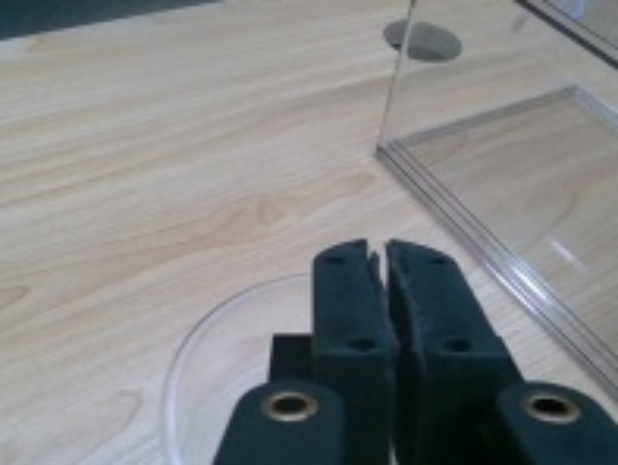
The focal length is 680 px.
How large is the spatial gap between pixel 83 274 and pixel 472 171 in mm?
162

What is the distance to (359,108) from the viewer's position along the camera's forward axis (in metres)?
0.369

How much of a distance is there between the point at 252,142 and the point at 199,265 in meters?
0.084

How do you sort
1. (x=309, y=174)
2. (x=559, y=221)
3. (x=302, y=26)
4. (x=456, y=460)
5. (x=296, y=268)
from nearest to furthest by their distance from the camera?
(x=456, y=460) → (x=559, y=221) → (x=296, y=268) → (x=309, y=174) → (x=302, y=26)

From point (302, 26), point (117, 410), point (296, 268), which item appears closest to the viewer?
point (117, 410)

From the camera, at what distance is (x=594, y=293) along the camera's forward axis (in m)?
0.249

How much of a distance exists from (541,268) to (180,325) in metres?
0.141

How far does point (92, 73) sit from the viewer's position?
0.357 m

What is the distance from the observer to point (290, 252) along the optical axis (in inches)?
11.28

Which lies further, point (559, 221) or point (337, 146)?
point (337, 146)

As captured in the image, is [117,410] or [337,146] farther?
[337,146]

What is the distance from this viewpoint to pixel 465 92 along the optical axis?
27.5 cm

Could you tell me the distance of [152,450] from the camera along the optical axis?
216 mm

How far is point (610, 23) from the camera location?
1.230 feet

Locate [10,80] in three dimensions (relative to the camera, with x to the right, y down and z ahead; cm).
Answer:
(-15.0, -7.6, 34.5)

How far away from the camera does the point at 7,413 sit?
8.64 inches

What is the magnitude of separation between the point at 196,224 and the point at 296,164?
0.063 m

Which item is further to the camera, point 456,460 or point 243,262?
point 243,262

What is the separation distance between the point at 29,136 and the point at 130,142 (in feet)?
0.149

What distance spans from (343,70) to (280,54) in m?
0.037

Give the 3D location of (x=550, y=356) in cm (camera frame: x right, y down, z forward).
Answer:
(9.5, 4.9, 26.5)

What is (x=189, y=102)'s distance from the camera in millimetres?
351

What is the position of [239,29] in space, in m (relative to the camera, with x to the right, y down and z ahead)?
(-0.041, -0.119, 0.409)
